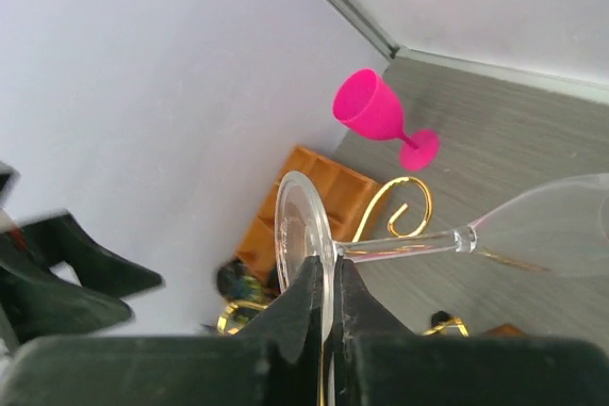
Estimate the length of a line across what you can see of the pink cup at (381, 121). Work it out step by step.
True size: about 18.2 cm
Edge pixels: (343, 83), (425, 165)
Size in pixels = sqrt((425 - 343)^2 + (165 - 83)^2) = 116 px
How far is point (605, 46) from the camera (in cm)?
44.8
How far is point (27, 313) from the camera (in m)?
0.316
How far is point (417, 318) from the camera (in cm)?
57.3
